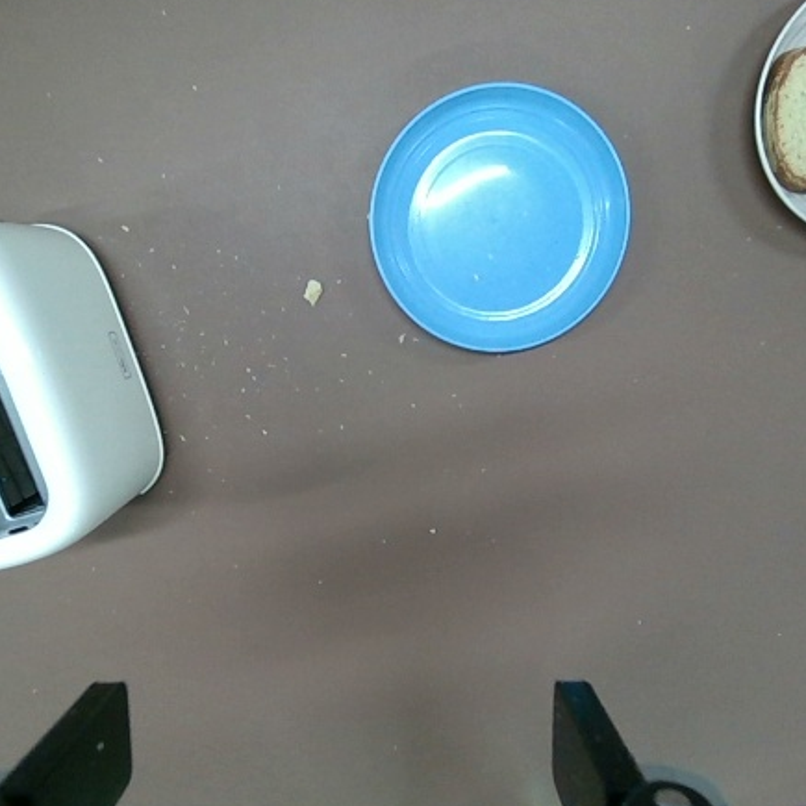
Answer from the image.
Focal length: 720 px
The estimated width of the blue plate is 20.0 cm.
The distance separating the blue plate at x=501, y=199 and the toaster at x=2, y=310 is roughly 36.2 cm.
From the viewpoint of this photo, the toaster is 43.0 cm away.
